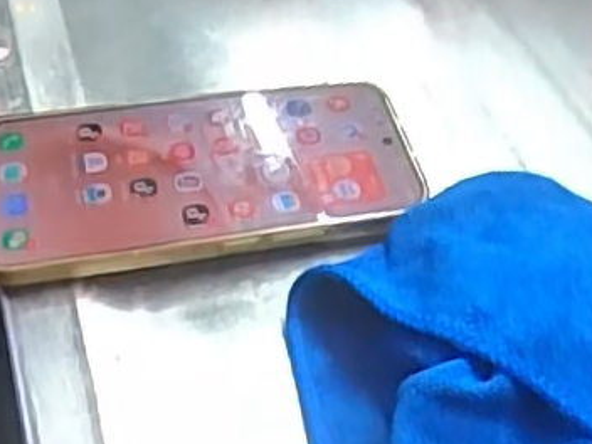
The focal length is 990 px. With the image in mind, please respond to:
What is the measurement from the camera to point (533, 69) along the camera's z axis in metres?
0.417

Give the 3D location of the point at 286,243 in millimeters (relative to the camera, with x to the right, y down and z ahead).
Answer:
(-3, 7, 344)

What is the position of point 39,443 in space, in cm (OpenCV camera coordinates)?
(-7.6, 6.6, 29.6)

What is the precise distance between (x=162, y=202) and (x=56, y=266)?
0.143 feet

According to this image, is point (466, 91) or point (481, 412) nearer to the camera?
point (481, 412)

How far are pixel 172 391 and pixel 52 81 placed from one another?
150 millimetres

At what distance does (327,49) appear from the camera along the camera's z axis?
1.412 feet

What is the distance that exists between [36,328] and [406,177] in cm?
13.9

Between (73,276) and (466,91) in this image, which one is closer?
(73,276)

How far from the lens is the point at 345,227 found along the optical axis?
34.7 centimetres

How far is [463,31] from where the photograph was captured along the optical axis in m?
0.436

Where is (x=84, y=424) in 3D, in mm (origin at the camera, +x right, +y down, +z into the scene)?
(-64, 61, 302)

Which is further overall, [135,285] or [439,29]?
[439,29]

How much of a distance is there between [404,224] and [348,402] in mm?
66

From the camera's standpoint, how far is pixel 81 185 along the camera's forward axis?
1.146 feet

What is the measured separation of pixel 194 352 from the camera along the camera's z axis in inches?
13.19

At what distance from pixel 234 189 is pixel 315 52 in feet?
0.332

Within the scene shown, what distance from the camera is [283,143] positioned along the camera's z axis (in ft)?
1.212

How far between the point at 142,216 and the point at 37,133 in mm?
58

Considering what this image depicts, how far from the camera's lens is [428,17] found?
0.442m

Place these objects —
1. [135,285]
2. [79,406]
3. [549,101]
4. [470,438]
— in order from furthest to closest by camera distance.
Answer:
[549,101] > [135,285] > [79,406] > [470,438]

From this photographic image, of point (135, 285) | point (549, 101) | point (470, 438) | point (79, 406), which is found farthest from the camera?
point (549, 101)

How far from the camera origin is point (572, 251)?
29.8 centimetres
